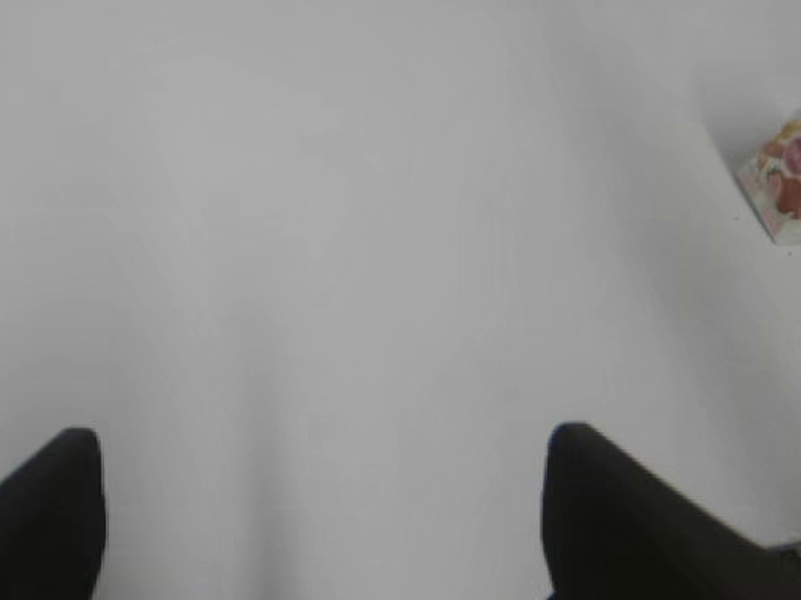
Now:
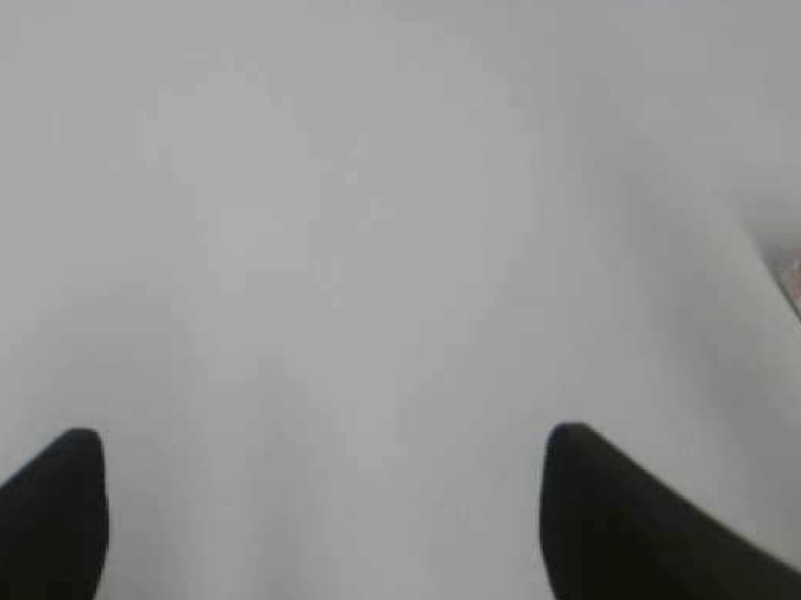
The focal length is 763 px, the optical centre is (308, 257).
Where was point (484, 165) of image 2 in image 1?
[430, 70]
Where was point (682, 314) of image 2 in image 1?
[636, 217]
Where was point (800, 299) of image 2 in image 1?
[757, 195]
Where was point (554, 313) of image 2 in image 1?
[508, 225]
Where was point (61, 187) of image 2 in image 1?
out of view
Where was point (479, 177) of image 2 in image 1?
[425, 84]
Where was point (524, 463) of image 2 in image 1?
[483, 386]
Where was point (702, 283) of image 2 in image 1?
[656, 182]
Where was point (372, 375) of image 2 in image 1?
[323, 306]
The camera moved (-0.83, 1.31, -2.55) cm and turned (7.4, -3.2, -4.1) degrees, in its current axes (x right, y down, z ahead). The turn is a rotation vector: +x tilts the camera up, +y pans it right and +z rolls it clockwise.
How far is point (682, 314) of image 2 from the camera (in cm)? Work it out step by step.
Same point in image 1: (636, 217)
Lens distortion: small
With the camera's turn undone = (636, 217) rotated by (-7.4, 3.2, 4.1) degrees = (688, 342)
Parallax in y = 342 - 314 = 28 px
Pixels from centre = 342 - 257 = 85 px
Depth = (focal length * move down - pixels from centre * move ahead) / parallax = (763 * 1.31 - 85 * (-2.55)) / 28 = (999.53 - (-216.75)) / 28 = 1216.28 / 28 = 43.4 cm
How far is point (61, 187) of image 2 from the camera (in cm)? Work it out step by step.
Same point in image 1: out of view, so can't triangulate
Depth by eye: about 49.1 cm
